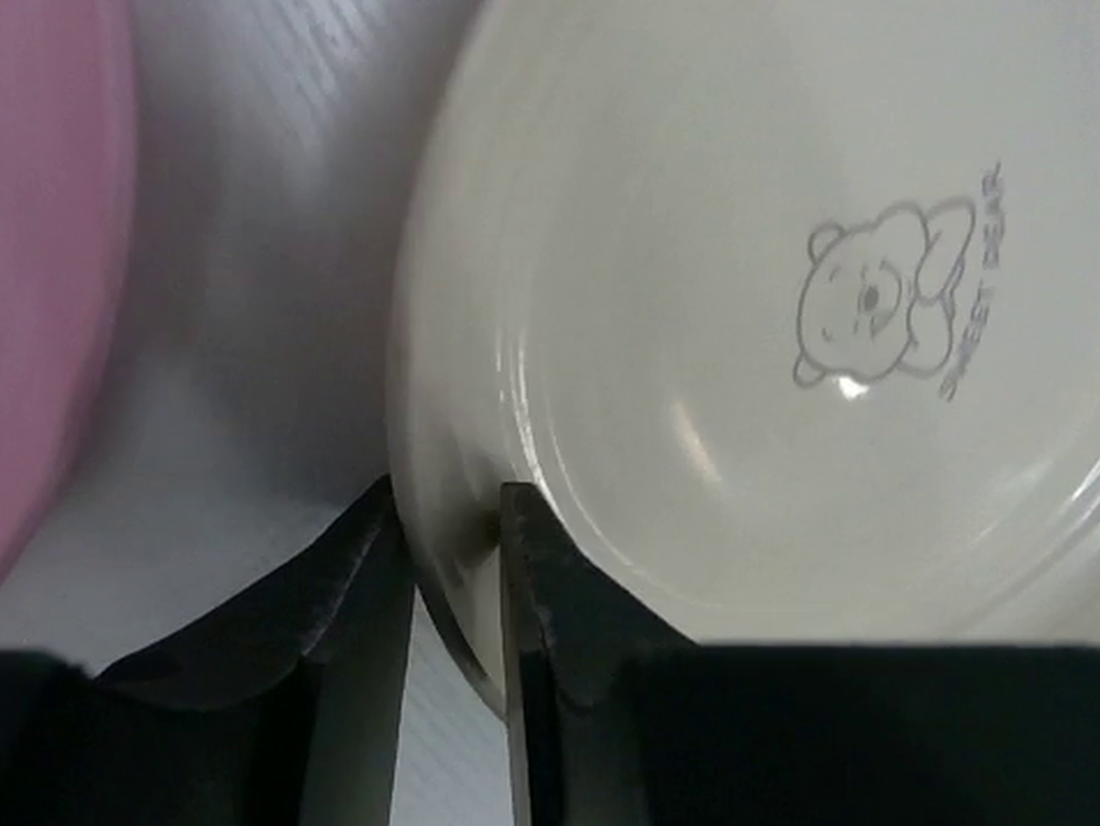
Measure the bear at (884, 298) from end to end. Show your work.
Actual span ≈ 3.1 cm
Edge pixels: (879, 380), (891, 209)
Apparent span = sqrt((891 - 879)^2 + (380 - 209)^2) = 171 px
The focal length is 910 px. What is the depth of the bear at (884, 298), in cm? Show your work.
Distance from the camera = focal length * actual span / apparent span = 910 * 3.1 / 171 = 16.5 cm
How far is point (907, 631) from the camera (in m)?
0.189
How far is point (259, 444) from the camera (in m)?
0.135
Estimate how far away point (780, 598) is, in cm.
17.5
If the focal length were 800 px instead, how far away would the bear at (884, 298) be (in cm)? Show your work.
Distance from the camera = focal length * actual span / apparent span = 800 * 3.1 / 171 = 14.5 cm
